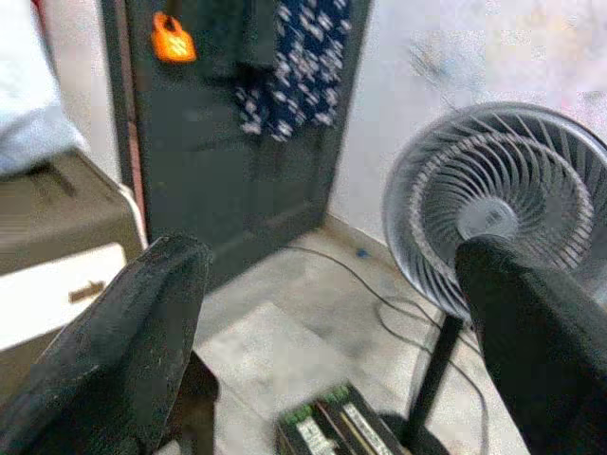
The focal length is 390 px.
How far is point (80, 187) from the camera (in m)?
0.34
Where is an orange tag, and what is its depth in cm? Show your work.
Pixel: (174, 39)
Opposite edges: (151, 37), (191, 37)
Span in pixels = 191 - 151 = 40 px
Physical span: about 7.1 cm
Distance from the camera = focal length * physical span / span in pixels = 390 * 7.1 / 40 = 69.2 cm
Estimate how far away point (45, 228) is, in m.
0.28
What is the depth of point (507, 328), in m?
0.08
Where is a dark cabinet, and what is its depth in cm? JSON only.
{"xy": [228, 142], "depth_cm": 95.5}
